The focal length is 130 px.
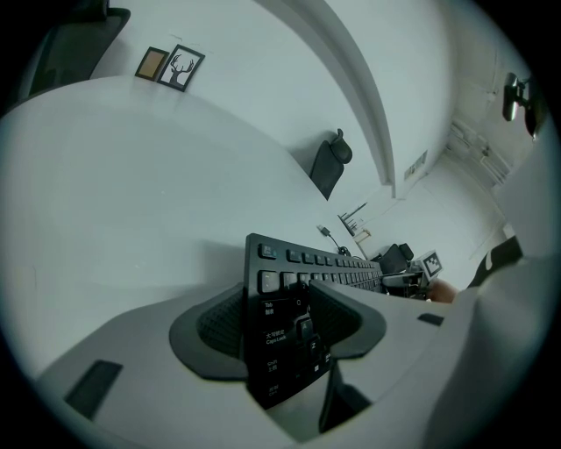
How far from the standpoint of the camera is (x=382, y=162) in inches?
49.95

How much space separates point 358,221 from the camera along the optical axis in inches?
89.55

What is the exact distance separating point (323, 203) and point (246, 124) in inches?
22.35

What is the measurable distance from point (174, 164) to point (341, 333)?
0.769ft

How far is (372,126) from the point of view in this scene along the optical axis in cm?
85.8

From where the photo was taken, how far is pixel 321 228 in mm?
303

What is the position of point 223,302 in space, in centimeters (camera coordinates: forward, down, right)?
(7.4, 5.2, -3.5)

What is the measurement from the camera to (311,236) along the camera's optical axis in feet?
0.830

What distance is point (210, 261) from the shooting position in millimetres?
101

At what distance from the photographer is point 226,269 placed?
106 mm

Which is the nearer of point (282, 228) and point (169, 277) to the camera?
point (169, 277)

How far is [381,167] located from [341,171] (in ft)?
2.660

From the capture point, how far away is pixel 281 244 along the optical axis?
0.119 metres

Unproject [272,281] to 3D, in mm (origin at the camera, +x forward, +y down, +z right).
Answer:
(102, 49, -5)

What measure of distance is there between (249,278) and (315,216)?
0.278m

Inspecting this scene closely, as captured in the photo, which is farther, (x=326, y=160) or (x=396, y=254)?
(x=396, y=254)

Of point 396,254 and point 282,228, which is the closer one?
point 282,228
